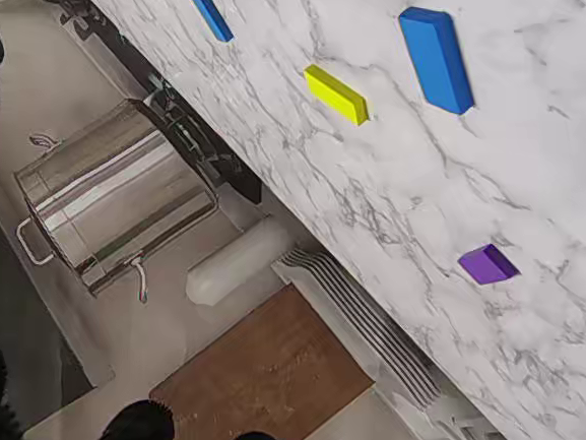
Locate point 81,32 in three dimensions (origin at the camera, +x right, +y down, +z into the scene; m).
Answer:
(-0.384, -0.341, 0.957)

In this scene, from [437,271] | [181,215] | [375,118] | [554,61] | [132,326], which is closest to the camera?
[554,61]

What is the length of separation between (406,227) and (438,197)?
8.5cm

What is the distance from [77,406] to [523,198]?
25.14 inches

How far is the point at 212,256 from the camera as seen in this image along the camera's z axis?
2.570 feet

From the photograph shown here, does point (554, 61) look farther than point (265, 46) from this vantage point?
No

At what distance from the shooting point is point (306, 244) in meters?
0.786

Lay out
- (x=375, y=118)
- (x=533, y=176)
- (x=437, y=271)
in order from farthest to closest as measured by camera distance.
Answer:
1. (x=437, y=271)
2. (x=375, y=118)
3. (x=533, y=176)

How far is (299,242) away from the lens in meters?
0.786

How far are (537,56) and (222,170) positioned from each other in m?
0.683

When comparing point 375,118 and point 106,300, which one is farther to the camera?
point 106,300

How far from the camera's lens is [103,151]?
2.854 ft

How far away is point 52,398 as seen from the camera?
0.703 meters

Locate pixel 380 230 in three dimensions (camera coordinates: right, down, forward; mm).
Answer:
(69, 8, 476)

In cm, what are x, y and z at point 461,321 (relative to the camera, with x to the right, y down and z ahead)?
(13.1, 8.1, 47.3)

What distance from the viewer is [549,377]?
396mm

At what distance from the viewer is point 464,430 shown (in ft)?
2.265

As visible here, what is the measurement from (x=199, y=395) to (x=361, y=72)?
1.754ft

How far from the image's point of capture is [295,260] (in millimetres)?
773

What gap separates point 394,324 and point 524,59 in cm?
57.1

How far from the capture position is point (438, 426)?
691 mm

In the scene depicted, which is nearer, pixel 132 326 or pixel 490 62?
pixel 490 62

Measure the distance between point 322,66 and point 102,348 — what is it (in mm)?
556
